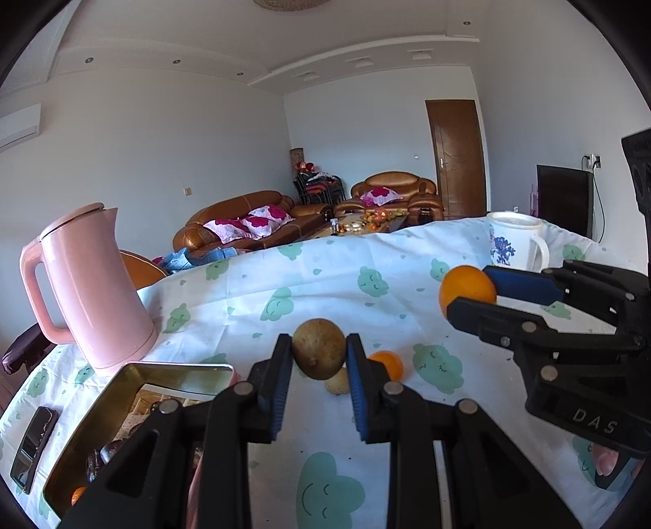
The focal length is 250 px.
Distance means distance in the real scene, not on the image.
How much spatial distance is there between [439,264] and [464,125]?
4.264m

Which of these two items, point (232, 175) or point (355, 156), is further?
point (355, 156)

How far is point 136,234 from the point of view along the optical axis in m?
1.974

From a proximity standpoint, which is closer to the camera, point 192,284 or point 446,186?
point 192,284

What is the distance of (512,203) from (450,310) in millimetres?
3667

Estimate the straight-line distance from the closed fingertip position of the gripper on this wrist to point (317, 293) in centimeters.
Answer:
23.5

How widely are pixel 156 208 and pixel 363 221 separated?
6.936 ft

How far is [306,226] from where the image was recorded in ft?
9.713

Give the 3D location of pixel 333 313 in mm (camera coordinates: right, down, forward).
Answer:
(19, 45, 319)

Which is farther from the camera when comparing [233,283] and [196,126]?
[196,126]

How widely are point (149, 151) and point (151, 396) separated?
2.810 meters

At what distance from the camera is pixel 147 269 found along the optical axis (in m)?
1.050

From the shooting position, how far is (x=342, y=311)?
317mm

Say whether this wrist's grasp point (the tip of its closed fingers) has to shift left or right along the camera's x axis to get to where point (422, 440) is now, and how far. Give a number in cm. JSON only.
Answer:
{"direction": "right", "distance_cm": 2.8}

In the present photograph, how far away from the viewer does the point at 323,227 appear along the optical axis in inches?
90.67

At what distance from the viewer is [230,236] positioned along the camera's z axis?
88.51 inches

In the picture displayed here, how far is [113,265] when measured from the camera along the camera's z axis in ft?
0.845

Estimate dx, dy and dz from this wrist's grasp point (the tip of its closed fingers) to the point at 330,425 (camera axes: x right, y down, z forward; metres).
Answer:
(0.010, 0.079, 0.038)

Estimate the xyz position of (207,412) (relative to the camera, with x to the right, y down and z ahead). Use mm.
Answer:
(-37, 44, 68)

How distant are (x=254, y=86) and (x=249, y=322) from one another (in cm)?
443.8

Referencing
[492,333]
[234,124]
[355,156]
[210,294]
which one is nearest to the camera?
[492,333]

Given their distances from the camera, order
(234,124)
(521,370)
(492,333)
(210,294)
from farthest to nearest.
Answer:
(234,124)
(210,294)
(492,333)
(521,370)

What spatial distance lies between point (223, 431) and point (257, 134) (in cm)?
424.2

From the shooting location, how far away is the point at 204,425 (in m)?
0.062

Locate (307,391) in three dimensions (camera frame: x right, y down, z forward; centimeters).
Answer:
(-1.0, 10.1, 20.6)

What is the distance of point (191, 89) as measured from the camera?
2.205 m

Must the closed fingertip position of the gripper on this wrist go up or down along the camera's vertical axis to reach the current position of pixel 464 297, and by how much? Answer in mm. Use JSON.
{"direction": "up", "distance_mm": 25}
